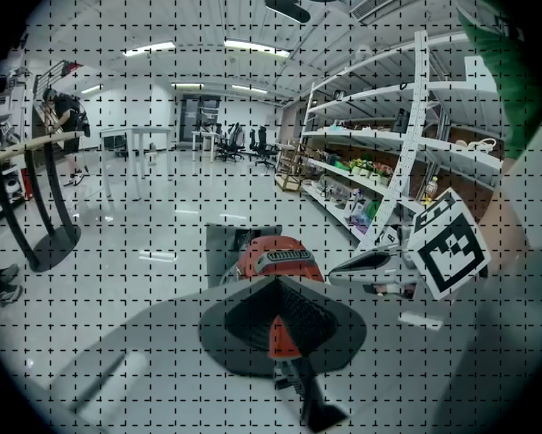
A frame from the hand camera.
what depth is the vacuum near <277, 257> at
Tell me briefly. Around 295 millimetres.
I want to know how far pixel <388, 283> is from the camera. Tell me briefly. Roughly 115 millimetres from the viewpoint.
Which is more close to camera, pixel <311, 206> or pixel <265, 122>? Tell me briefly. Closer: pixel <311, 206>
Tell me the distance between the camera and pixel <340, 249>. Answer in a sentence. I'd estimate 1123 millimetres.
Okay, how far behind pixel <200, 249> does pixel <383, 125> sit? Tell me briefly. 390 millimetres.
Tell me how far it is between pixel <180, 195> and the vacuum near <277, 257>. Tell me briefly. Looks like 1639 millimetres.
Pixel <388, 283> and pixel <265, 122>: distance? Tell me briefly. Roughly 6632 millimetres in a straight line.
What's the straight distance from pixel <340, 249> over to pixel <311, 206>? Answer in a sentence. I get 878 millimetres.
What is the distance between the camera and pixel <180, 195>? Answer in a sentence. The camera is 1463 millimetres from pixel <180, 195>.
